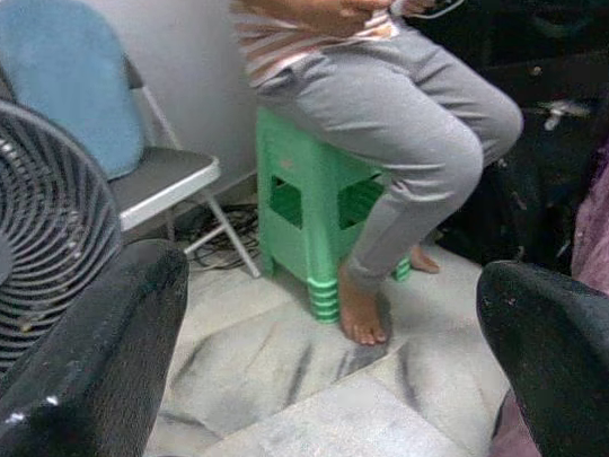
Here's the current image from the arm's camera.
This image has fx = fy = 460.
Depth estimate for the surface at (600, 0), please. Use cm. No need to be exact. 100
How far into the scene is the surface at (137, 306), counting from the camera in cm? No need to be exact. 7
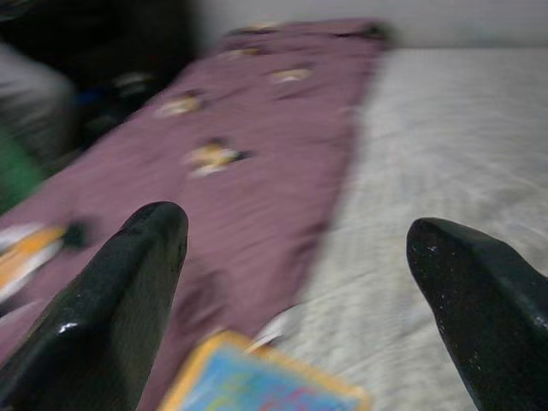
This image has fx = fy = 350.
Depth estimate for the surface at (402, 397), please. Use cm. No need to be exact. 36
How far into the scene is the surface at (311, 319), counting from the camera in cm? No need to be exact. 44
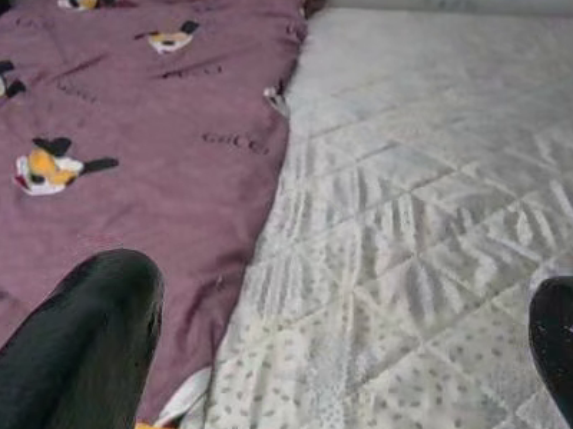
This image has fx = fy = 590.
Depth estimate for the surface at (270, 96), please. Use cm. No need to be exact. 92
How far into the scene is the surface at (42, 412), counting from the camera in cm? No need to be exact. 6
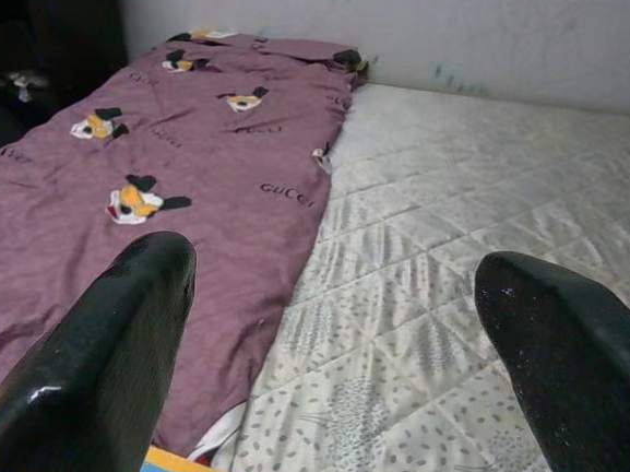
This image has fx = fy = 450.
Depth estimate for the surface at (286, 350), please. Use cm. No need to be exact. 52
How far into the scene is the surface at (176, 410), counting from the camera in cm? No need to be exact. 43
